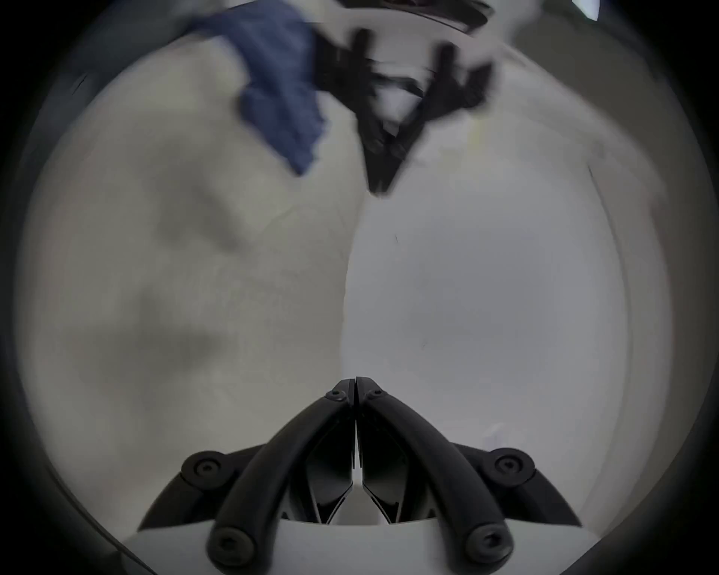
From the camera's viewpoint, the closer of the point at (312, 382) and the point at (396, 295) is the point at (312, 382).
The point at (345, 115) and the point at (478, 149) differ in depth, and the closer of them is the point at (345, 115).
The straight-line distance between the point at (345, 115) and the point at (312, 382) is 1.23 m.
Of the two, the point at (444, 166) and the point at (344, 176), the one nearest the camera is the point at (344, 176).
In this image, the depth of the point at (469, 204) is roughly 1.28 m.
